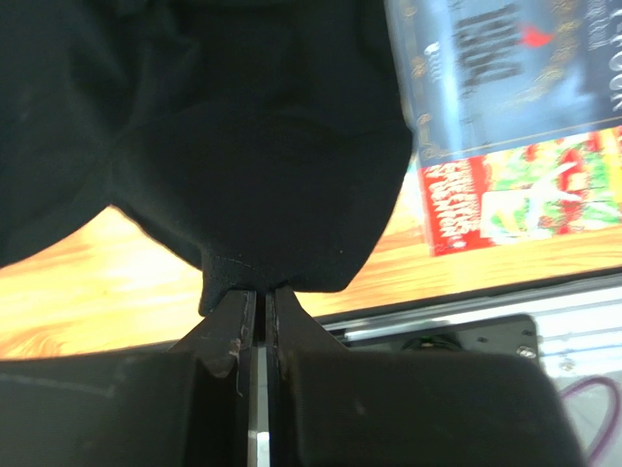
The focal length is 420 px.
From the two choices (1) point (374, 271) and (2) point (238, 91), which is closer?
(2) point (238, 91)

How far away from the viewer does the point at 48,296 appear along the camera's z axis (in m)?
0.440

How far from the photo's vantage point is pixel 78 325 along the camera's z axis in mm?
453

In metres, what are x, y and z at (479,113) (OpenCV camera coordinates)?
(0.119, -0.086, 0.312)

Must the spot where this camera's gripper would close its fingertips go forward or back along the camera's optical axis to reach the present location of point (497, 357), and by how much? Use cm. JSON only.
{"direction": "back", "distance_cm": 11.2}

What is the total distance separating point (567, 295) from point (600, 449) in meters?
0.191

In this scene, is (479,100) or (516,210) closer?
(479,100)

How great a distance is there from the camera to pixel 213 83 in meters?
0.324

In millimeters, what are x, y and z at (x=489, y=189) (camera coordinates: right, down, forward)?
(142, -35, 352)

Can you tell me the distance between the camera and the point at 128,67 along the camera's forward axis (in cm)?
32.7

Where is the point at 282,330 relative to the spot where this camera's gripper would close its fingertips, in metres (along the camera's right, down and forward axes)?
(0.011, 0.005, -0.056)

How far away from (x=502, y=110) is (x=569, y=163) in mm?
77

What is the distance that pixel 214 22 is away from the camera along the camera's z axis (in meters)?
0.315

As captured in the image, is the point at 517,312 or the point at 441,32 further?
the point at 517,312

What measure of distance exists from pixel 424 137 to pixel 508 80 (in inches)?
2.55

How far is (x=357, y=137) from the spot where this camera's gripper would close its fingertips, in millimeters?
208

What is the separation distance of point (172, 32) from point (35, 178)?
0.198 m

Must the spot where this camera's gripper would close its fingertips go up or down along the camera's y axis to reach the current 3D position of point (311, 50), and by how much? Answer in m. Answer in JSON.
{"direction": "up", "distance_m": 0.154}

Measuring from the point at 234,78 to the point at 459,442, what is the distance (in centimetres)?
33.0

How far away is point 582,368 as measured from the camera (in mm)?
433

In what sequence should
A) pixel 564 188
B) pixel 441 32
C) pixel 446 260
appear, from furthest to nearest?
pixel 446 260 → pixel 564 188 → pixel 441 32

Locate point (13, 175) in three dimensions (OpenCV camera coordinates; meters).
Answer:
(-0.290, -0.057, 0.376)

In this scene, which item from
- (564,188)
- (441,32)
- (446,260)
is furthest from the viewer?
(446,260)

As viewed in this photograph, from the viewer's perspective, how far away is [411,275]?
40.8 cm

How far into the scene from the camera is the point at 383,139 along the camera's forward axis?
327mm

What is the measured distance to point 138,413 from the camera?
0.030 metres

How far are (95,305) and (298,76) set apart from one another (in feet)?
1.078
